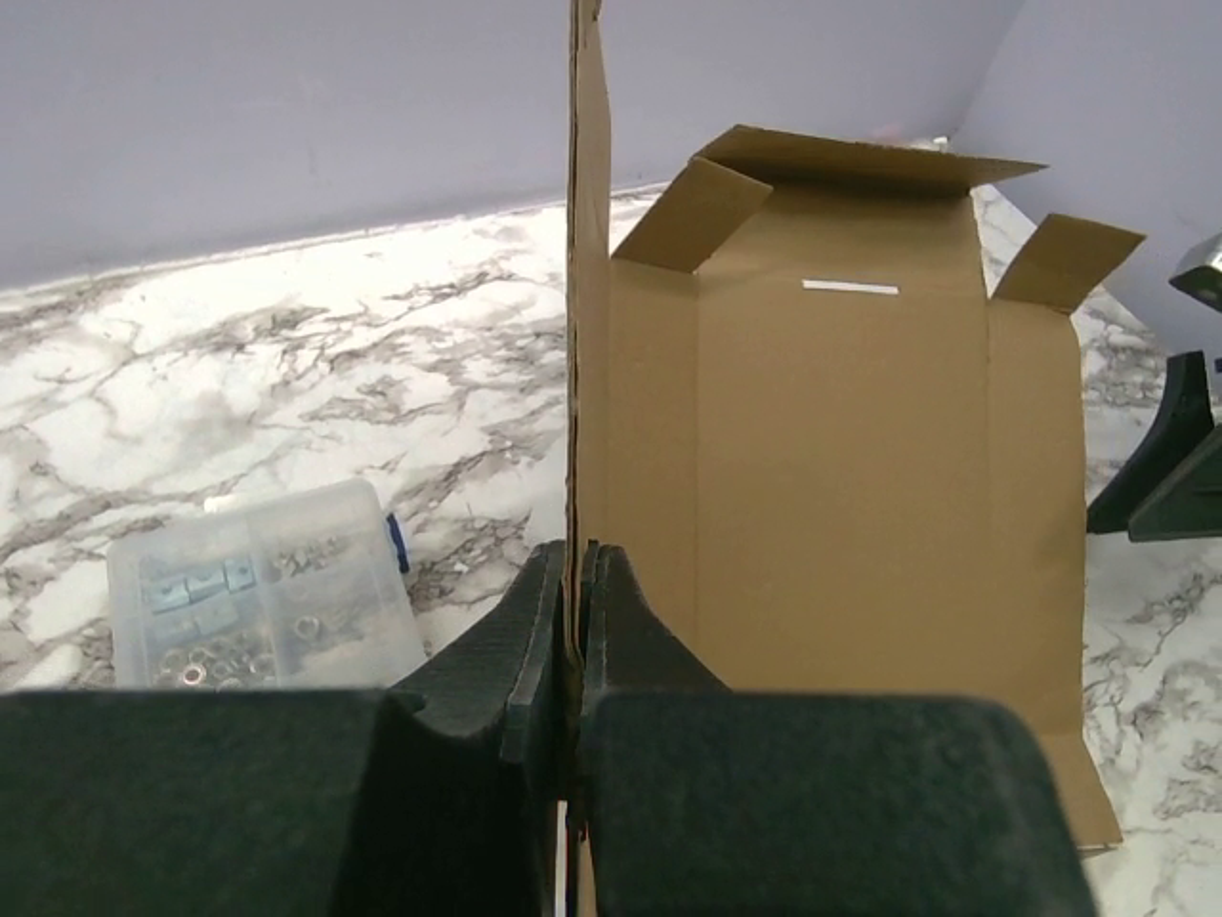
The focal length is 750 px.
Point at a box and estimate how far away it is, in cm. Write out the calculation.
Position in the image: (277, 593)
Edges: (115, 645), (399, 575)
Span in pixels = √((399 − 115)² + (645 − 575)²) = 292 px
Physical span ≈ 14.6 cm
Depth = focal length × physical span / span in pixels = 750 × 14.6 / 292 = 37.5 cm
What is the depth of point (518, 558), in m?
0.453
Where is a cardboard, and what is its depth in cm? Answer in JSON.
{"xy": [829, 447], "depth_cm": 37.0}
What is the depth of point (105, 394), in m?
0.478
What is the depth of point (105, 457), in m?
0.452
